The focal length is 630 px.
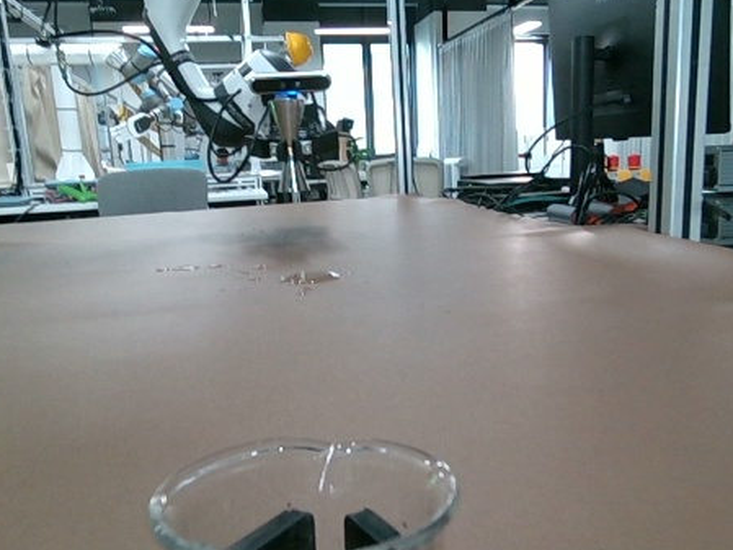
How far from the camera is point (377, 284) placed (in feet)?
1.95

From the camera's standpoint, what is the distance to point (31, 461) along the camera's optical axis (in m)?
0.26

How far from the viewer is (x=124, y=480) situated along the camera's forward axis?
242 millimetres

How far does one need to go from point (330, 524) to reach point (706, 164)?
745 mm

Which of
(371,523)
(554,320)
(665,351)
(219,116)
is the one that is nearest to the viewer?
(371,523)

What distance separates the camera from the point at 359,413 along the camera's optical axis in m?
0.29

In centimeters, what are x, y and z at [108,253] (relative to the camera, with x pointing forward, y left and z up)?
(90.6, 36.8, 3.0)

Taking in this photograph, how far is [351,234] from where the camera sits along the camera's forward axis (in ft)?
3.21

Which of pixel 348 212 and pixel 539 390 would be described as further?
pixel 348 212

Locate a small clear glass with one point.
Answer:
(304, 544)

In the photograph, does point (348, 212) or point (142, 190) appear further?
point (142, 190)

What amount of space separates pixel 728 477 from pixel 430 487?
0.15 meters

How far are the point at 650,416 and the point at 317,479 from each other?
0.19 m

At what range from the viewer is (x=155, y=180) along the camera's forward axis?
2615 millimetres

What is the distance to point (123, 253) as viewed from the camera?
2.943 feet

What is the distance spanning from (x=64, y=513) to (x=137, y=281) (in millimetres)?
487

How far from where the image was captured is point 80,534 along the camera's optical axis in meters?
0.21

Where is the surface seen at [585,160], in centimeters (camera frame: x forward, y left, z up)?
(122.1, -42.3, 22.1)
